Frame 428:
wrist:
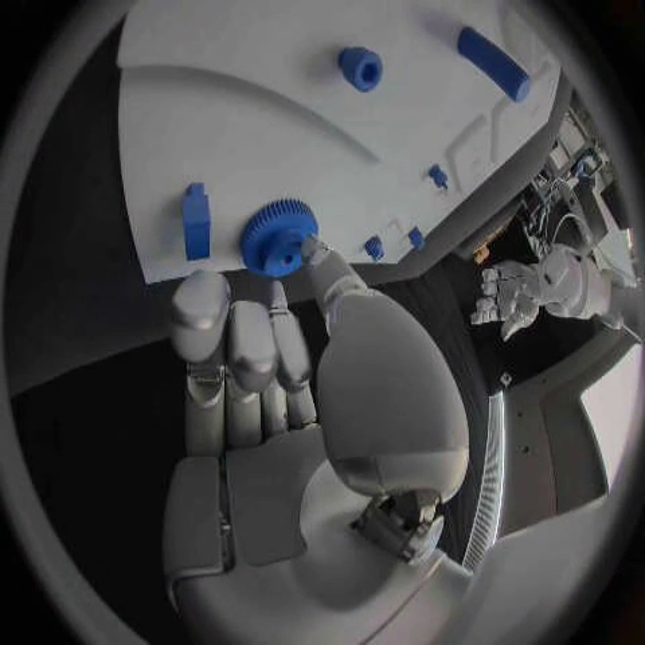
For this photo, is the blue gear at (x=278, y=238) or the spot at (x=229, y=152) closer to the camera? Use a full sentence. Of the spot at (x=229, y=152) and the blue gear at (x=278, y=238), the one nearer the lens is the spot at (x=229, y=152).
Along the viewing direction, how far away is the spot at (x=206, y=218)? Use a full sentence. From the viewpoint of this photo, the spot at (x=206, y=218) is 2.5 in away.
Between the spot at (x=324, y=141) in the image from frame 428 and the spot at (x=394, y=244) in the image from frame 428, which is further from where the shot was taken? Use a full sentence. As for the spot at (x=394, y=244) in the image from frame 428 and the spot at (x=324, y=141) in the image from frame 428, the farther away is the spot at (x=394, y=244) in the image from frame 428.
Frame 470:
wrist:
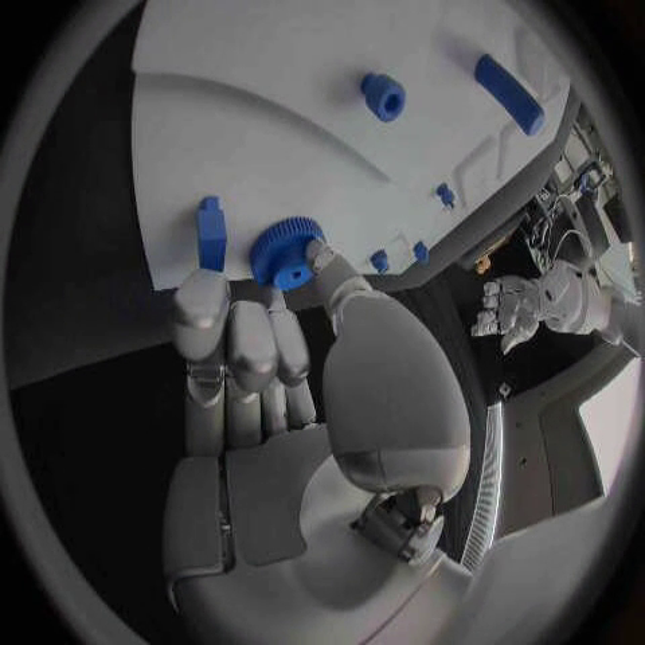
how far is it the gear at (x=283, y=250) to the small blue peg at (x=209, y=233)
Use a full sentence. The gear at (x=283, y=250) and the small blue peg at (x=209, y=233) sit about 2.4 in from each other.
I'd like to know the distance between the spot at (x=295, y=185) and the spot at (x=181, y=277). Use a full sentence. The estimated distance from the spot at (x=181, y=277) to the spot at (x=295, y=185) is 3.7 in.
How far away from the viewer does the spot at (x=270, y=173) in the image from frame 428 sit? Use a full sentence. The camera sees the spot at (x=270, y=173) in the image from frame 428 at a depth of 3.4 in.
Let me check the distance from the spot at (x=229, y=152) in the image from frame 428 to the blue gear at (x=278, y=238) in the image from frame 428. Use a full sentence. The straight-line distance between the spot at (x=229, y=152) in the image from frame 428 and the blue gear at (x=278, y=238) in the image from frame 428 is 2.1 in.
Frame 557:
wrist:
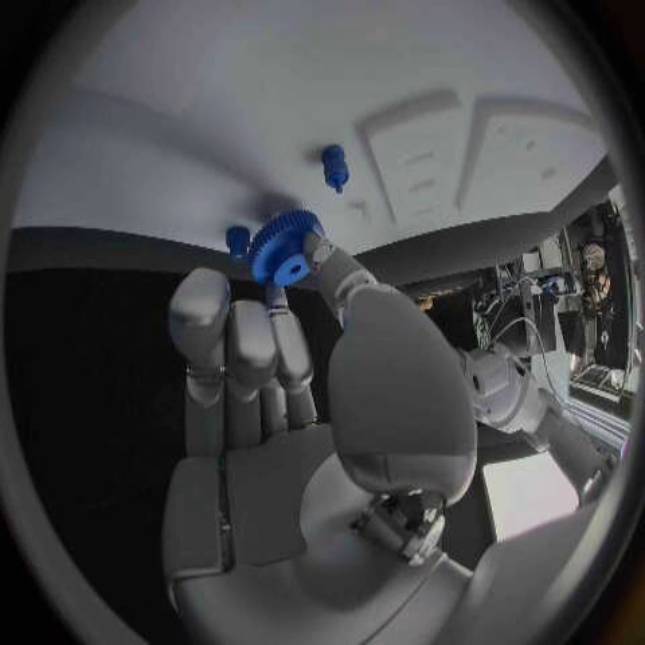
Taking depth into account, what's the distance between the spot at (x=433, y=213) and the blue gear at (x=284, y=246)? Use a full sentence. The distance from the spot at (x=433, y=213) to the blue gear at (x=284, y=246) is 5.6 in.
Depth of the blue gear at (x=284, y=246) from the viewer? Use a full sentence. The blue gear at (x=284, y=246) appears at a camera distance of 4.7 in.
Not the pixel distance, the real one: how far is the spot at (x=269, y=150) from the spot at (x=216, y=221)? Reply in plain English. Straight-line distance, the spot at (x=269, y=150) to the spot at (x=216, y=221): 2.8 in.
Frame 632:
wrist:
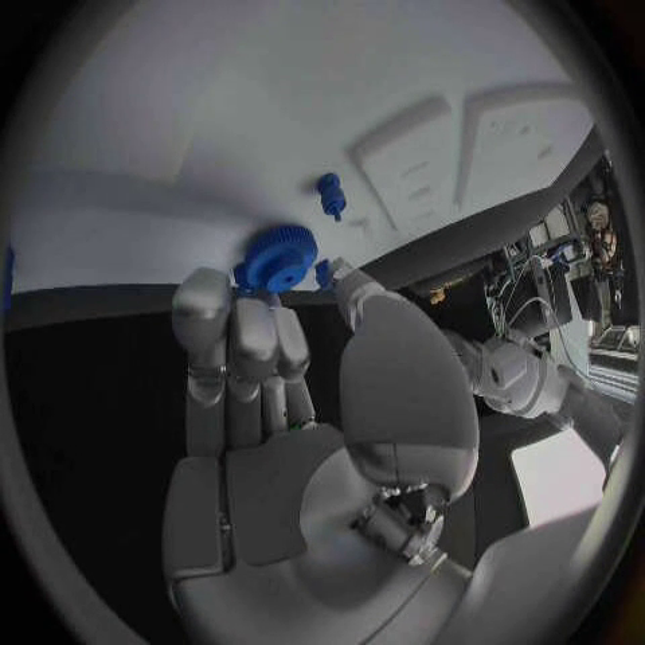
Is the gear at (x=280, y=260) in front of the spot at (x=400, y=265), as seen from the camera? yes
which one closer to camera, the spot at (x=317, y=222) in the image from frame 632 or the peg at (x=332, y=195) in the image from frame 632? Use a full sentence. Weighing the spot at (x=317, y=222) in the image from frame 632 against the peg at (x=332, y=195) in the image from frame 632 for camera distance, the nearer is the peg at (x=332, y=195) in the image from frame 632.
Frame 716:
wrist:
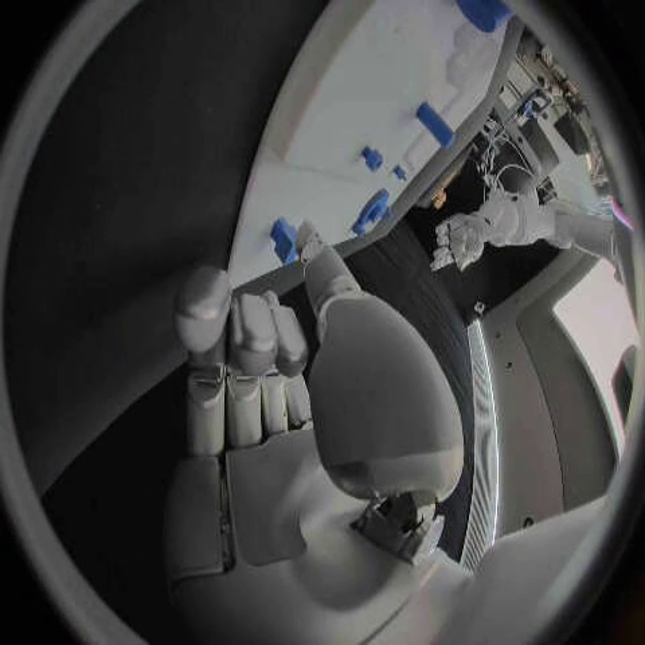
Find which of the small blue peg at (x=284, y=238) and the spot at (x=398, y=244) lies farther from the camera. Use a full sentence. Checking the small blue peg at (x=284, y=238) against the spot at (x=398, y=244), the farther from the camera turns out to be the spot at (x=398, y=244).
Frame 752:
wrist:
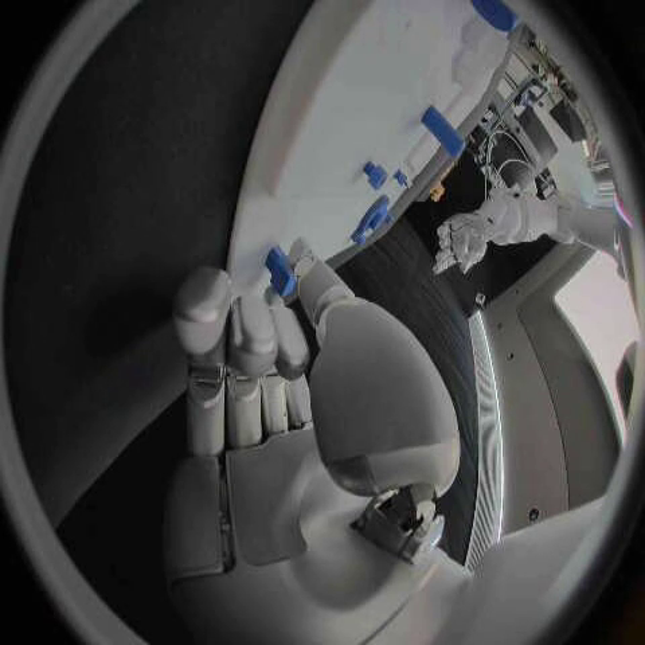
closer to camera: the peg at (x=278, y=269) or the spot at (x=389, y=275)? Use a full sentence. Between the peg at (x=278, y=269) and the spot at (x=389, y=275), the one more in the foreground is the peg at (x=278, y=269).
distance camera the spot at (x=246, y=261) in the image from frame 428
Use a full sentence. From the lens, the spot at (x=246, y=261) in the image from frame 428 is about 4.7 in away.
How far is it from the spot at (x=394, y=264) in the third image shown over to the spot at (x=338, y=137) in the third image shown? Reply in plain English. Straight-line distance, the spot at (x=394, y=264) in the third image shown to the spot at (x=338, y=137) in the third image shown: 11.6 in.
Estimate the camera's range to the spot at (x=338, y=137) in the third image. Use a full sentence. Measured from the camera, the spot at (x=338, y=137) in the third image is 2.9 in away.
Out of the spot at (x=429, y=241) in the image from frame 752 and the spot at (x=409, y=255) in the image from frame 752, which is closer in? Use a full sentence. Between the spot at (x=429, y=241) in the image from frame 752 and the spot at (x=409, y=255) in the image from frame 752, the one that comes first in depth is the spot at (x=409, y=255) in the image from frame 752.
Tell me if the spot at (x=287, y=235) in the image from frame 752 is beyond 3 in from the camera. yes
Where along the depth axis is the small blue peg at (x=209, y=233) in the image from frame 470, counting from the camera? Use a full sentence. The distance from the camera to the small blue peg at (x=209, y=233) in the image from frame 470 is 2.6 in.
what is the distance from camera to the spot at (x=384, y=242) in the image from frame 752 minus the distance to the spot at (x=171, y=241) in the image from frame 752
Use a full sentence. Compared with the spot at (x=171, y=241) in the image from frame 752, the spot at (x=384, y=242) in the image from frame 752 is farther from the lens by 55.9 in.
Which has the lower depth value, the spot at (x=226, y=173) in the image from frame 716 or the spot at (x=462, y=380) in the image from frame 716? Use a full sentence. Looking at the spot at (x=226, y=173) in the image from frame 716 and the spot at (x=462, y=380) in the image from frame 716, what sits nearer the lens is the spot at (x=226, y=173) in the image from frame 716.
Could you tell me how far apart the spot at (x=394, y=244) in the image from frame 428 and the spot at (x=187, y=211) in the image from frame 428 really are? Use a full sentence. The estimated distance from the spot at (x=187, y=211) in the image from frame 428 to the spot at (x=394, y=244) in the image from frame 428 is 10.7 in.
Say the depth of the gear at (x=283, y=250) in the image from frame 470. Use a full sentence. Measured from the camera, the gear at (x=283, y=250) in the image from frame 470 is 4.8 in away.
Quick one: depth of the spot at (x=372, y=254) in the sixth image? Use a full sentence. Looking through the camera, the spot at (x=372, y=254) in the sixth image is about 49.3 in away.
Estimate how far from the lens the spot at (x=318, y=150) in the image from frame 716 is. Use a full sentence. The camera sees the spot at (x=318, y=150) in the image from frame 716 at a depth of 3.4 in.
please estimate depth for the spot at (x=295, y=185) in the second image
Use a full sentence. The spot at (x=295, y=185) in the second image appears at a camera distance of 3.6 in.
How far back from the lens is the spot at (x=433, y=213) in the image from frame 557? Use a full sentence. The distance between the lens and the spot at (x=433, y=213) in the image from frame 557 is 5.5 in.
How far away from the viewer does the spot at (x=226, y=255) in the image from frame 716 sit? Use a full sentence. From the lens, the spot at (x=226, y=255) in the image from frame 716 is about 5.2 in away.
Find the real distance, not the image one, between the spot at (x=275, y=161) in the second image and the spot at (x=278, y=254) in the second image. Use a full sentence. The distance separating the spot at (x=275, y=161) in the second image and the spot at (x=278, y=254) in the second image is roughly 2.2 in.
